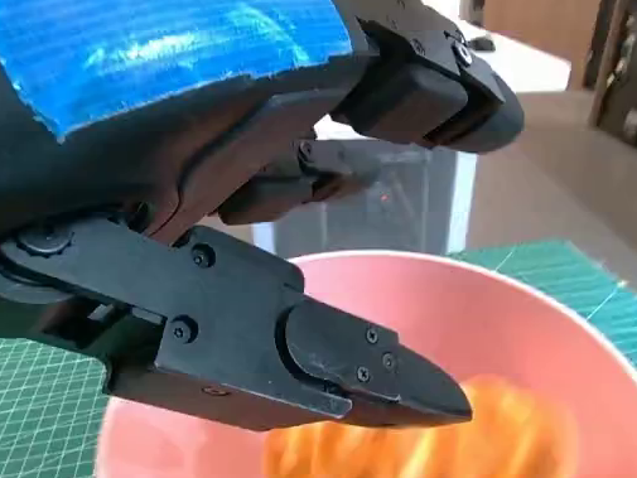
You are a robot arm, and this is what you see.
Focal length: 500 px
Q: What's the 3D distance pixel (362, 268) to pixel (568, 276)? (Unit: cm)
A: 24 centimetres
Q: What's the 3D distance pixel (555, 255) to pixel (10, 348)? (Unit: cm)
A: 45 centimetres
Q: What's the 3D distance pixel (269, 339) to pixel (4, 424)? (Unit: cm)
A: 29 centimetres
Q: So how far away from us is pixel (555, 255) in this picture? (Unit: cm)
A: 45 centimetres
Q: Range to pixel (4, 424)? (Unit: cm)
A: 29 centimetres
